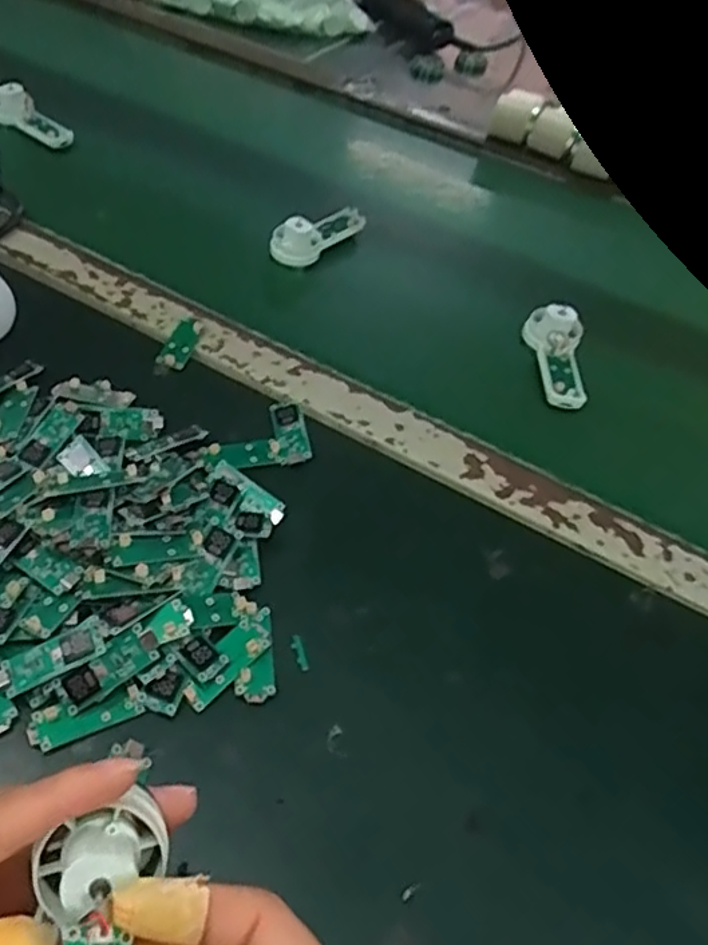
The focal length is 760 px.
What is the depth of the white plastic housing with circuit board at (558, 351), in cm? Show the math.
Opposite edges: (552, 303), (557, 410)
True size ≈ 7.5 cm
Apparent size = √((557 - 552)² + (410 - 303)²) = 107 px
Depth = focal length · true size / apparent size = 760 · 7.5 / 107 = 53.3 cm
